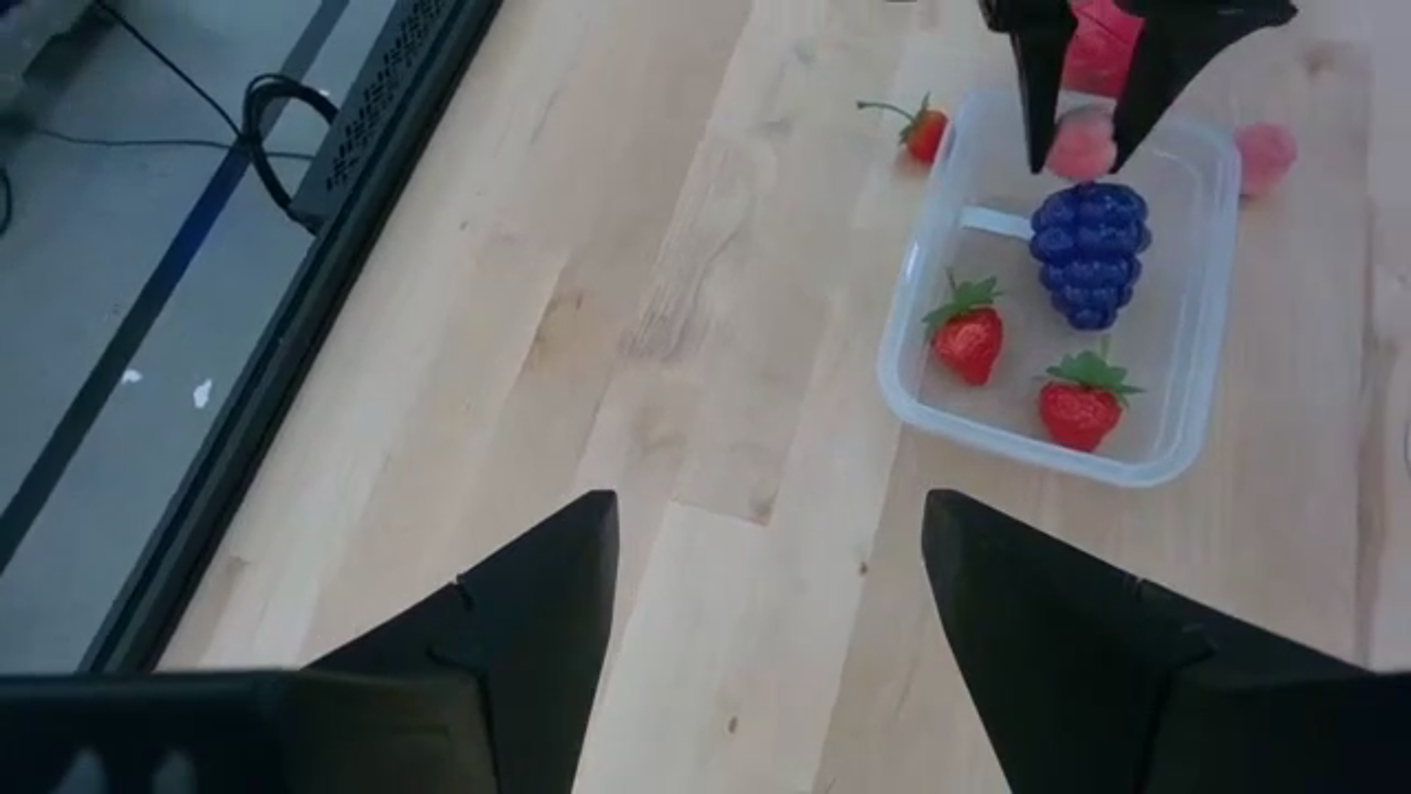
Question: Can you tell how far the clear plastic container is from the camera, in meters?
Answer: Approximately 0.364 meters

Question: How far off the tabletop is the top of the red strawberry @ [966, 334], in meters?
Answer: Approximately 0.029 meters

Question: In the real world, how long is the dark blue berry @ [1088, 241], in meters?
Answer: Approximately 0.063 meters

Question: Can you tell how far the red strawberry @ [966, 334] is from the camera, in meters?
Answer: Approximately 0.312 meters

